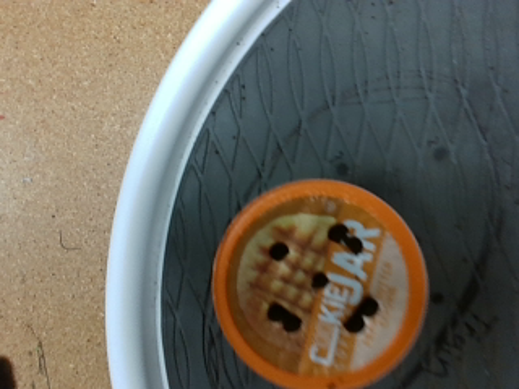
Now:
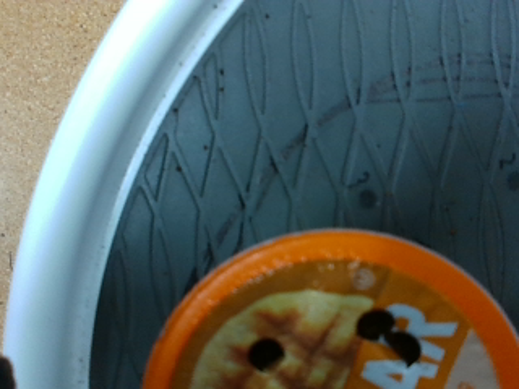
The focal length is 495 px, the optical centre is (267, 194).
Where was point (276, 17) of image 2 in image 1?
[278, 49]
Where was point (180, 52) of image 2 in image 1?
[216, 76]
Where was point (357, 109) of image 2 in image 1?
[333, 109]
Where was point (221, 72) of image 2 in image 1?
[243, 86]
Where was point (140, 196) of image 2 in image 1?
[192, 171]
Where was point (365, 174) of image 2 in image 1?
[340, 152]
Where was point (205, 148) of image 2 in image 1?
[234, 138]
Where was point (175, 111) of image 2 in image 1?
[213, 113]
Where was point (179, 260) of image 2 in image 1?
[218, 213]
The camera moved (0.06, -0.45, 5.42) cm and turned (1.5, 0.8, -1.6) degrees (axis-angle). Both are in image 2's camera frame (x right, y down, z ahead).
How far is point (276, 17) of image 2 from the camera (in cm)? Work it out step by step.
In image 1: (278, 49)
Lens distortion: small
Corrected for the turn = (278, 49) rotated by (-1.5, -0.8, 1.6) degrees = (275, 63)
Shift in y = 63 - 17 = 46 px
Pixels from centre = 63 - 194 = -131 px
Depth = (focal length · move down - pixels from centre · move ahead) / shift = (495 · (-0.45) - (-131) · 5.42) / 46 = (-222.75 - (-710.02)) / 46 = 487.27 / 46 = 10.6 cm
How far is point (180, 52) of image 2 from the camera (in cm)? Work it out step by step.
In image 1: (216, 76)
Lens distortion: small
Corrected for the turn = (216, 76) rotated by (-1.5, -0.8, 1.6) degrees = (212, 88)
Shift in y = 88 - 52 = 36 px
Pixels from centre = 88 - 194 = -106 px
Depth = (focal length · move down - pixels from centre · move ahead) / shift = (495 · (-0.45) - (-106) · 5.42) / 36 = (-222.75 - (-574.52)) / 36 = 351.77 / 36 = 9.8 cm
